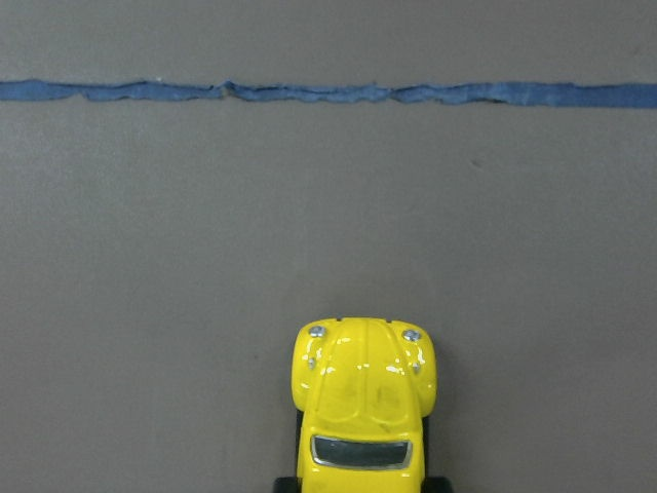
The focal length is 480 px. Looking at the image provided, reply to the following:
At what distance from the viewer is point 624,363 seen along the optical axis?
0.169m

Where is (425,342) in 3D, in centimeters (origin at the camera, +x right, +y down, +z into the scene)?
(3.0, 2.9, 15.1)

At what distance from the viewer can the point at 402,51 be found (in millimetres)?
188

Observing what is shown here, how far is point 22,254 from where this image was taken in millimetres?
191

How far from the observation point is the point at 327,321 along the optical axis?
157 mm

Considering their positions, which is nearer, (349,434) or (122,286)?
(349,434)

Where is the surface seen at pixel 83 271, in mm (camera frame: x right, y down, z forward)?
(-97, 9, 188)

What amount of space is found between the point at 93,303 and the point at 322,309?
90mm

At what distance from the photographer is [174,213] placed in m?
0.188

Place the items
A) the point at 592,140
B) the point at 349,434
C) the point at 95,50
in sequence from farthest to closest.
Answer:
the point at 95,50 → the point at 592,140 → the point at 349,434

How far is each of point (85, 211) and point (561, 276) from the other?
184mm

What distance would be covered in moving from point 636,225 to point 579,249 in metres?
0.023

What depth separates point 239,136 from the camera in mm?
189

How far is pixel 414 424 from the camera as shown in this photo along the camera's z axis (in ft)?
0.447

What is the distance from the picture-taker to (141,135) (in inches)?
7.58

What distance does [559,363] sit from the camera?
171 mm

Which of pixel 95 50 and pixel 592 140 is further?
pixel 95 50

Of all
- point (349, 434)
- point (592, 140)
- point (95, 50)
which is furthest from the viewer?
point (95, 50)

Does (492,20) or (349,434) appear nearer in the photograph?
(349,434)

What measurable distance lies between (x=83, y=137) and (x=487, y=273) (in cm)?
16.8

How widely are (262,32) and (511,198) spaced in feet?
0.389

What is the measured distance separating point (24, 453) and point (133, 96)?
5.76 inches

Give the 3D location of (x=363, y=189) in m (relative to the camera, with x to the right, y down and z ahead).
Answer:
(0.013, -0.023, 0.183)
